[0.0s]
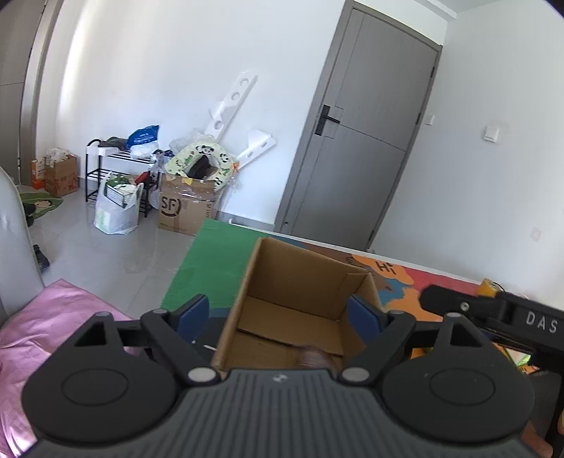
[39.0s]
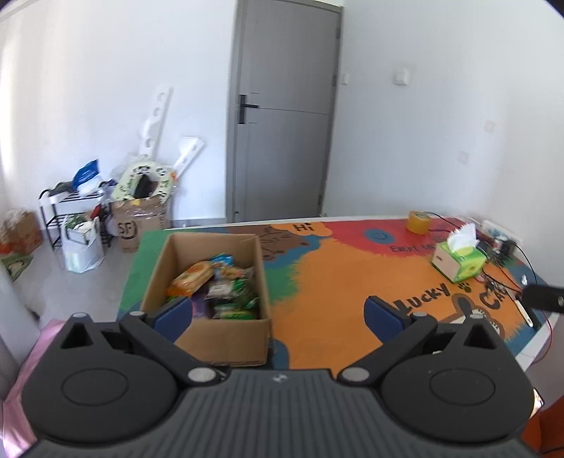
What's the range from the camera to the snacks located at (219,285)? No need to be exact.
Close to 0.4 m.
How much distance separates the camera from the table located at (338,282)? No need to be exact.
Maybe 0.5 m.
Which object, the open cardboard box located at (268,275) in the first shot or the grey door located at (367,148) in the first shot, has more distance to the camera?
The grey door, by depth.
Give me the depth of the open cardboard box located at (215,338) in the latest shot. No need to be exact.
Somewhere near 0.3 m.
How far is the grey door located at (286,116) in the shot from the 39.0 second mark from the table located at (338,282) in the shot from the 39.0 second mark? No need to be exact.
roughly 1.7 m
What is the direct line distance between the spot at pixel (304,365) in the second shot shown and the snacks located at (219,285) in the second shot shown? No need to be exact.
About 0.2 m apart.
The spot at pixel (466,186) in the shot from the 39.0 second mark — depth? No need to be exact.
I'd say 0.9 m.
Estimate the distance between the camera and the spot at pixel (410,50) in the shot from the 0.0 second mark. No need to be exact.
The spot at pixel (410,50) in the shot from the 0.0 second mark sits about 1.5 m away.
